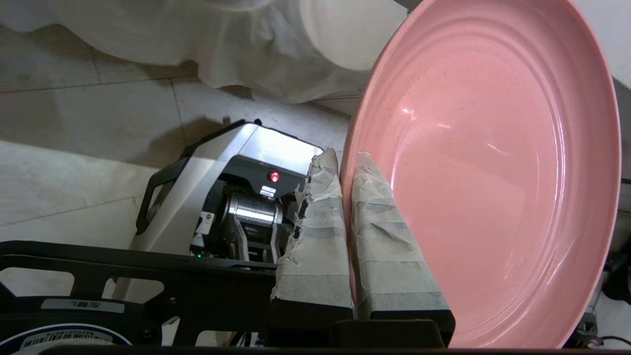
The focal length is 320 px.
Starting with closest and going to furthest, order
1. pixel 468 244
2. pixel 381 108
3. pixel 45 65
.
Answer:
pixel 381 108 < pixel 468 244 < pixel 45 65

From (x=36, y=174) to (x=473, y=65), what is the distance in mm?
964

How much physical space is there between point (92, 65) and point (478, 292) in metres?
0.93

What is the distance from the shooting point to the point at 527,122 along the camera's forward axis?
18.0 centimetres

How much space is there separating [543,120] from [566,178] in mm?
38

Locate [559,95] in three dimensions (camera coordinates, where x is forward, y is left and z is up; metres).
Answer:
(0.177, -0.135, 0.047)

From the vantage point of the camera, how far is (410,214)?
16.3 cm

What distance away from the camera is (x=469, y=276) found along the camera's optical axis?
6.92 inches

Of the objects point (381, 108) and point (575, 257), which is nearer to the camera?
point (381, 108)

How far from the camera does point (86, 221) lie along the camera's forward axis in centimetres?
81.6

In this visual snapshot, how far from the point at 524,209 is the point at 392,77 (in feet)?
0.38

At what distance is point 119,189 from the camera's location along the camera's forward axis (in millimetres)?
833

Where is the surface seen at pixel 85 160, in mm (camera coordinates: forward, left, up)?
(787, 572, 49)

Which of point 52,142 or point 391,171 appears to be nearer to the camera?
point 391,171

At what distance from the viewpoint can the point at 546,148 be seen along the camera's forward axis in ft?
0.61

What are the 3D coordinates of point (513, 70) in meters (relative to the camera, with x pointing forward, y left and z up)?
(0.170, -0.105, 0.059)

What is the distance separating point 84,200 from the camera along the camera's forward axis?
0.81m

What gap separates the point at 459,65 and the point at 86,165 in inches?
35.45

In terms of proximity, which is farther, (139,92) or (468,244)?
(139,92)

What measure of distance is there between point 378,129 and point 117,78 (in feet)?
2.83

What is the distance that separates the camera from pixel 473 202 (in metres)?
0.17

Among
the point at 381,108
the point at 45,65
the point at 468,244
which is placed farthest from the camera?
the point at 45,65

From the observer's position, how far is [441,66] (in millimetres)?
157
